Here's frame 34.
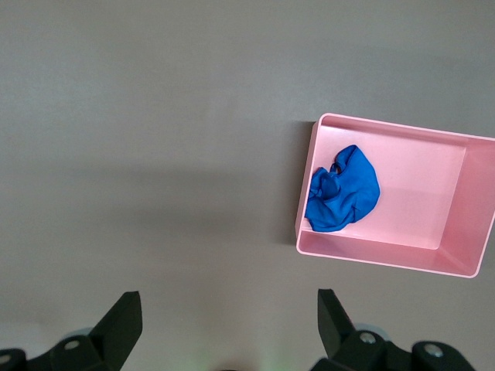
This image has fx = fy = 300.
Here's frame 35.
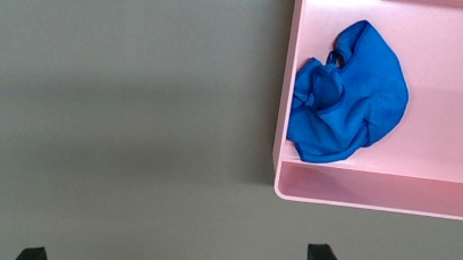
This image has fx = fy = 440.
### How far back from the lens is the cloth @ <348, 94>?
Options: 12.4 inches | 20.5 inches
20.5 inches

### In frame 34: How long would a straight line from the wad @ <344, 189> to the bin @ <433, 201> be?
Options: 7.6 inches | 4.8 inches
7.6 inches

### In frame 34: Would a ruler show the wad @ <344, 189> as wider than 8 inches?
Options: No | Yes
No

